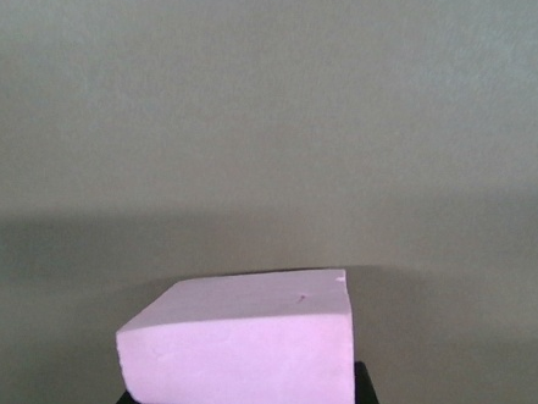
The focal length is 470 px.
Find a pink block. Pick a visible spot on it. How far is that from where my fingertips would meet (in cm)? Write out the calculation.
Where the fingertips would meet: at (254, 380), depth ≈ 16.4 cm
Pink block: at (238, 361), depth ≈ 11.9 cm
Forward = object depth − fingertip depth = 11.9 − 16.4 = -4.5 cm
Right of the fingertips ≈ -0.1 cm
Down from the fingertips ≈ -2.1 cm
Distance = √(forward² + right² + down²) = √((-4.5)² + (-0.1)² + (-2.1)²) = 5.0 cm
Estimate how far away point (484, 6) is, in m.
0.181
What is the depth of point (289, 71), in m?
0.190
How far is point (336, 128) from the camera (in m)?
0.193
